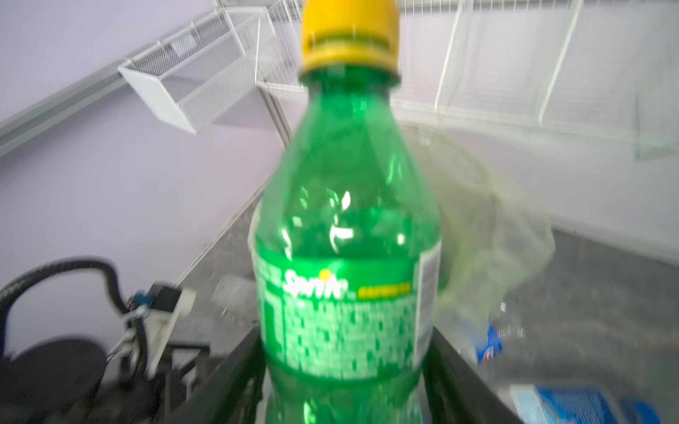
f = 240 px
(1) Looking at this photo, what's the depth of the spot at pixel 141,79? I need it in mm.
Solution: It's 405 millimeters away.
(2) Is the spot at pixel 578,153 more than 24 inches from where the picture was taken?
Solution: no
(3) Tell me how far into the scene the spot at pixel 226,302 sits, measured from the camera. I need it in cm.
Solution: I'd say 54.4 centimeters.
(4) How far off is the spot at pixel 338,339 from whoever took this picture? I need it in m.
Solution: 0.065 meters from the camera.
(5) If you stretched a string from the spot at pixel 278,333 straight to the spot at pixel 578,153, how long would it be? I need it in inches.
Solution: Roughly 22.0 inches in a straight line.
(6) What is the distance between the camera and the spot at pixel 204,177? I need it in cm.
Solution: Estimated at 64.4 centimeters.
